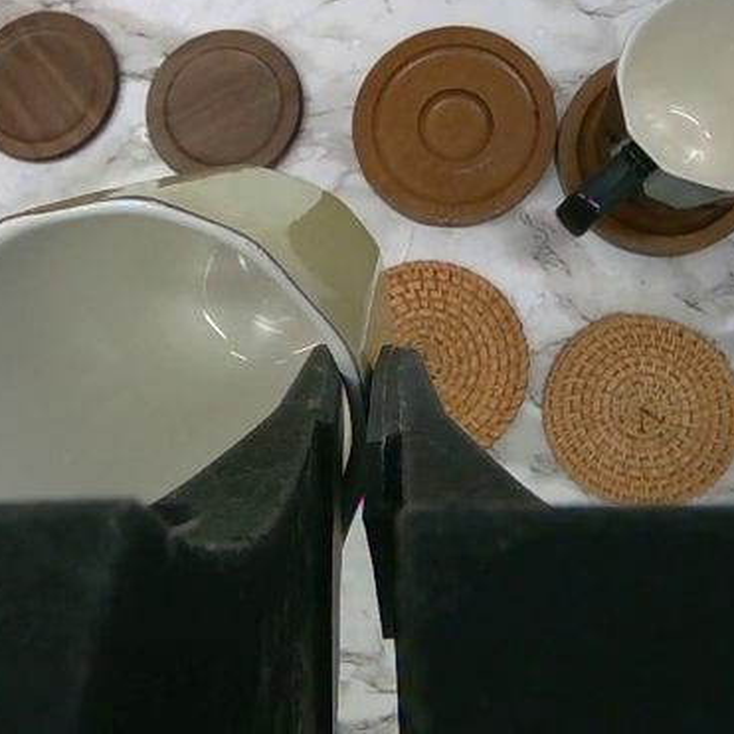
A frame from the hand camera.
Query: Can you tell whether the brown coaster @ (458, 109) is broader than 0.07 m? Yes or no?
Result: Yes
Query: Which is nearer in depth, the woven coaster @ (642, 396) or the dark handle @ (628, 169)?
Result: dark handle
Query: Give the depth of the brown coaster @ (458, 109) relative to the camera. I need it in m. Digits only.
Result: 0.423
